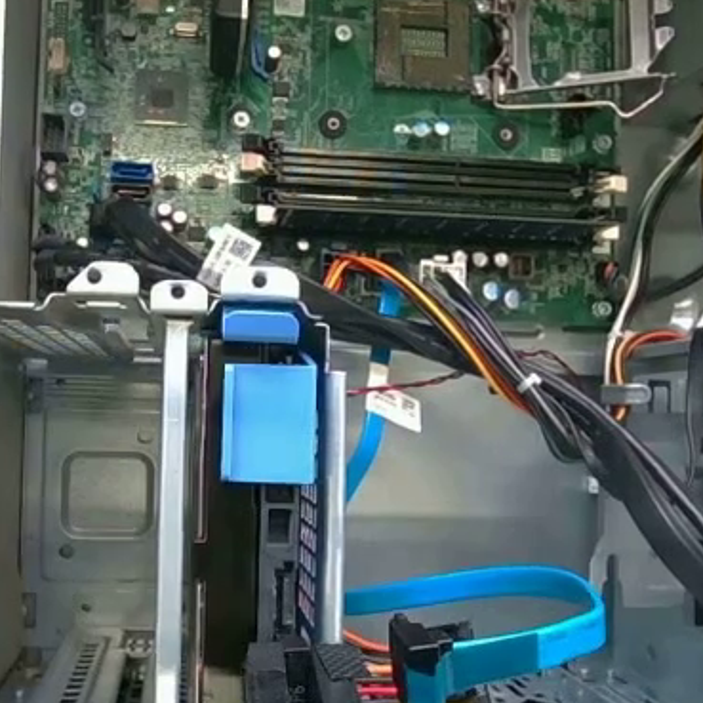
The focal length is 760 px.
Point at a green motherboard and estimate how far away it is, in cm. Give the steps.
Pixel: (370, 75)
Endpoints: (43, 111), (616, 127)
Apparent size = sqrt((616 - 43)^2 + (127 - 111)^2) = 573 px
Real size: about 24.3 cm
Depth = focal length * real size / apparent size = 760 * 24.3 / 573 = 32.2 cm
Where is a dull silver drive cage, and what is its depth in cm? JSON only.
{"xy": [174, 494], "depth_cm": 16.7}
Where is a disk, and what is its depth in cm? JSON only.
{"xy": [267, 551], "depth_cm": 17.1}
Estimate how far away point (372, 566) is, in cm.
32.9
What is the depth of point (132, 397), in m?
0.318
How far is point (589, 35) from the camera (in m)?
0.326
